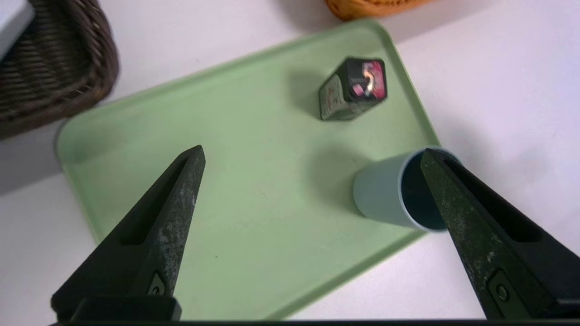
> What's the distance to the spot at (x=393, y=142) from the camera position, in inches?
14.1 inches
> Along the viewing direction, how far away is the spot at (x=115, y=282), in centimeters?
6.3 centimeters
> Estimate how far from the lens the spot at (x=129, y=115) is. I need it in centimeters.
29.3 centimeters
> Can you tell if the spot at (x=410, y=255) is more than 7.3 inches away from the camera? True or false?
True
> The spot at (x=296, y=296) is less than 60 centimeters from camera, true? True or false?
True
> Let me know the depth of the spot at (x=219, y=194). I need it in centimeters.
30.5 centimeters
